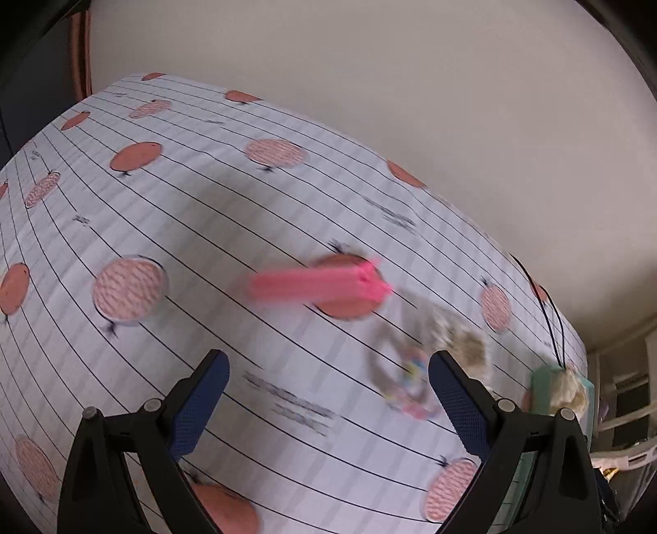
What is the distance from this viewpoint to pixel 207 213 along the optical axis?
7.87 inches

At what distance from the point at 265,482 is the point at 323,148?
1.133 feet

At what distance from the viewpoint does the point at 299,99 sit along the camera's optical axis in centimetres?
32.2

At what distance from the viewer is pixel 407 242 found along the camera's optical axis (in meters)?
0.252

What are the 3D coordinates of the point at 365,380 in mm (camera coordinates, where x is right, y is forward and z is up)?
(29, 176, -73)

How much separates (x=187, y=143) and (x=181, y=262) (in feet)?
0.560

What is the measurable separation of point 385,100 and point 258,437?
40.3cm

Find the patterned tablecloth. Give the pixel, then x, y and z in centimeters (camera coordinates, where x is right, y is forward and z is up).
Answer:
(205,229), at (-10.3, 19.2, 4.4)

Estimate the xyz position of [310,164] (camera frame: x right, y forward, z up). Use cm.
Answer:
(-1.9, 26.7, 13.5)

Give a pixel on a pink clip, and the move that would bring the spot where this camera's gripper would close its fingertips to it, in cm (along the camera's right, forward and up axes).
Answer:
[318,283], offset (-0.6, 4.5, 3.4)

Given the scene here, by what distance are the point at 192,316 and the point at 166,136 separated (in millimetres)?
247

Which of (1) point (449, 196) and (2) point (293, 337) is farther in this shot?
(1) point (449, 196)

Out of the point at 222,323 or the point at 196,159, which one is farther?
the point at 196,159

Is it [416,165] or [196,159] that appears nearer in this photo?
[196,159]

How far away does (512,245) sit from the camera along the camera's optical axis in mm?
343

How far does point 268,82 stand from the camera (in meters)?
0.314

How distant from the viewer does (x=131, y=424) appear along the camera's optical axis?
49mm

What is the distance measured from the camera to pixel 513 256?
32.0 cm

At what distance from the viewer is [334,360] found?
17.6cm
